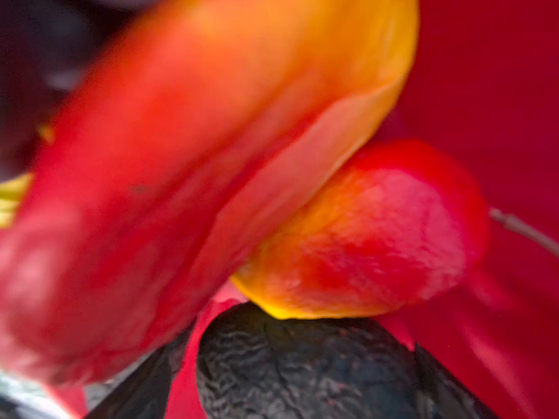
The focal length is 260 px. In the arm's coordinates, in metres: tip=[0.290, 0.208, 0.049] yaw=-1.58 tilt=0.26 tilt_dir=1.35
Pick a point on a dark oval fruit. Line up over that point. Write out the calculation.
Dark oval fruit: at (310, 390)
Going straight down, the gripper lands at: (284, 361)
Offset right in the picture ≈ 0.012 m
Offset up in the picture ≈ 0.014 m (measured in the arm's xy plane; from this camera angle, the point appears below the landing spot)
Picture right, in the arm's axes = (cos(yaw), sin(yaw)) = (cos(-1.58), sin(-1.58)) = (-0.009, -1.000)
Picture up, in the arm's axes = (-sin(yaw), cos(yaw)) = (1.000, -0.009)
Move = offset right · picture right + offset up · picture up = 0.012 · (-0.009, -1.000) + 0.014 · (1.000, -0.009) = (0.014, -0.012) m
New position = tip + move = (0.290, 0.208) + (0.014, -0.012) = (0.304, 0.196) m
Length of the move = √(0.014² + (-0.012)²) = 0.018 m
Lined up before the move (within 0.02 m)? 0.018 < 0.02, so yes
